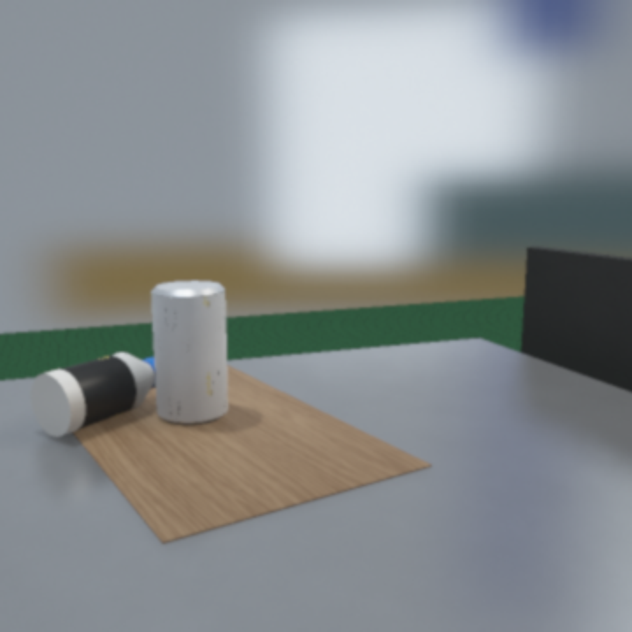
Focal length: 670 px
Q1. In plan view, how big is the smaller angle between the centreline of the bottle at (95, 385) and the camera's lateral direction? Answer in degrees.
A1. Approx. 58 deg

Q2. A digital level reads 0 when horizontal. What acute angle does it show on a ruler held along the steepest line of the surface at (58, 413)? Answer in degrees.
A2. Approx. 90 deg

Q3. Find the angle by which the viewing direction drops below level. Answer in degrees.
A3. Approx. 11 deg

